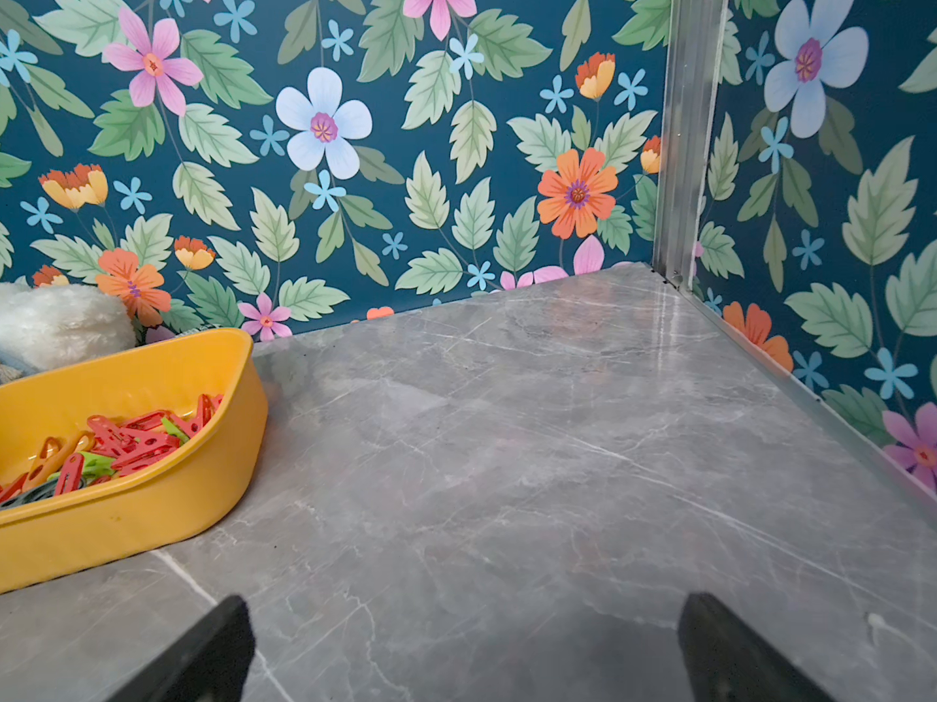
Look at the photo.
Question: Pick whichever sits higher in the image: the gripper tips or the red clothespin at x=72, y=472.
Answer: The red clothespin at x=72, y=472.

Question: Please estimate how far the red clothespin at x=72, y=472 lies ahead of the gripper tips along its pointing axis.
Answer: Roughly 187 millimetres.

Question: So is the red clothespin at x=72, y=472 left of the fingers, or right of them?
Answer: Left.

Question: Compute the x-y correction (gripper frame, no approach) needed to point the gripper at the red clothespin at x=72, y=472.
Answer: 279 millimetres to the left and 116 millimetres down.

